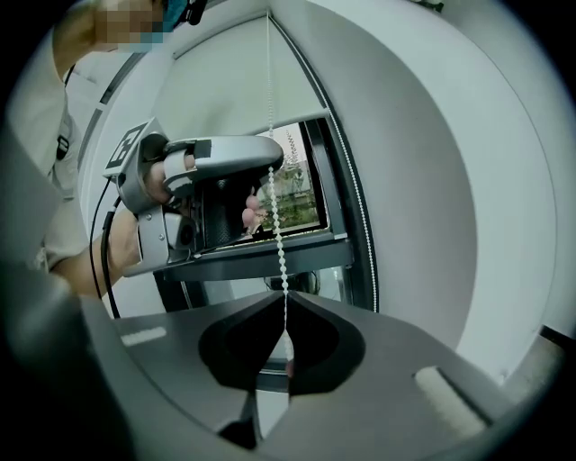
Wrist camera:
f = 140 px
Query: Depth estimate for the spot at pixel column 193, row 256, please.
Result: 13.3 centimeters
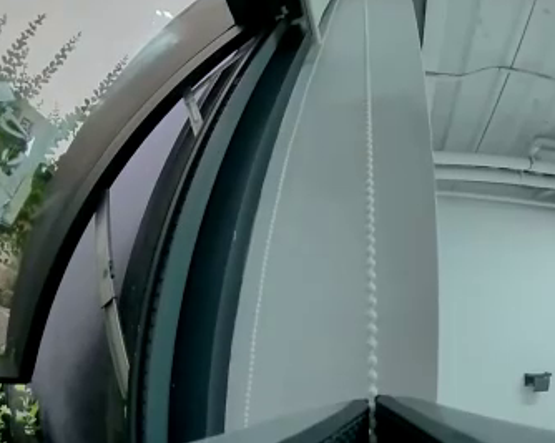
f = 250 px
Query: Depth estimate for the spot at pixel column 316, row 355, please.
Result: 23.5 centimeters
